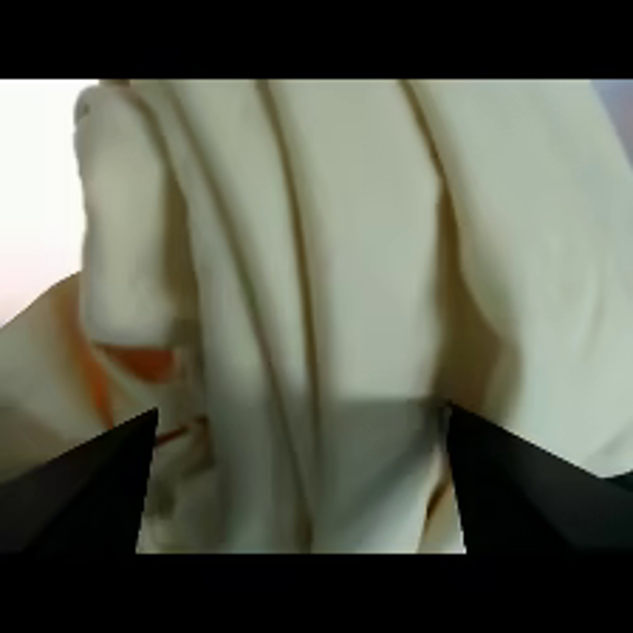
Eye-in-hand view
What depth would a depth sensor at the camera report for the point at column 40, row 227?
0.186m
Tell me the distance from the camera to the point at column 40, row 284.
0.192m
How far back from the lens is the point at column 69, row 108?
0.177m
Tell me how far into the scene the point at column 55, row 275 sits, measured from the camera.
0.192m
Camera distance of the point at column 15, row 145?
0.176m
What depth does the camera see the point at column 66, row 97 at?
0.176m
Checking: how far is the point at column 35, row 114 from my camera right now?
0.175m
